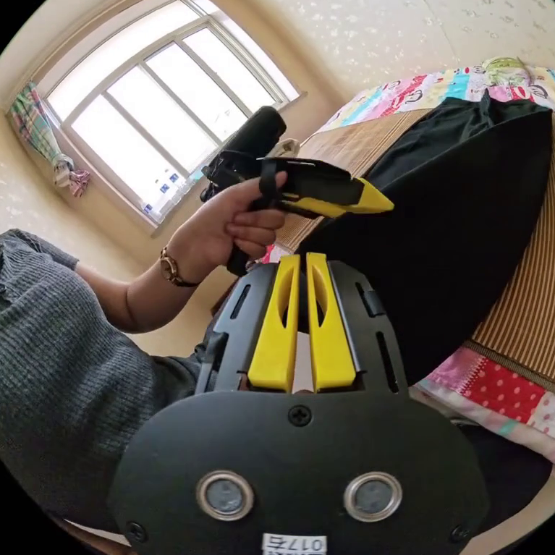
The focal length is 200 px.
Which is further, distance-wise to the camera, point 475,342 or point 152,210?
point 152,210

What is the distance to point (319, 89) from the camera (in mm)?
1441

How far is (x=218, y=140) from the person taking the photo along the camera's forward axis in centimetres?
148.4

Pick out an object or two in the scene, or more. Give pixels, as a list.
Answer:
- window (162,115)
- pants (459,223)

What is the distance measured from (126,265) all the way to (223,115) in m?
1.488

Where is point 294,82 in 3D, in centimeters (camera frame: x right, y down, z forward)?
(10.2, -181.9, 135.9)

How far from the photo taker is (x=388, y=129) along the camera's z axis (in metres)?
0.573

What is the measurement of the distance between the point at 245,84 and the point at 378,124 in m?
1.528

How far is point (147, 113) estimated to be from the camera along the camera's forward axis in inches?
46.93

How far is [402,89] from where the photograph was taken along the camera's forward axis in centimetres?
73.0

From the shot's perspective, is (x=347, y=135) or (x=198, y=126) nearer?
(x=347, y=135)

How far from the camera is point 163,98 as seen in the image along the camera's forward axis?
46.35 inches

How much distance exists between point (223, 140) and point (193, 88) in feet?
1.964

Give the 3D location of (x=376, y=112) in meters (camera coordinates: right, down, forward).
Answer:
(0.495, -0.848, 0.750)

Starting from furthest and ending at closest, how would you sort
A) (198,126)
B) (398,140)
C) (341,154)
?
1. (198,126)
2. (341,154)
3. (398,140)

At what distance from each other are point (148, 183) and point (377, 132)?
5.520 feet

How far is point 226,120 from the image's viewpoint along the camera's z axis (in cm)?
145.0

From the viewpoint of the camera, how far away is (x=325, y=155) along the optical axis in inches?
31.77
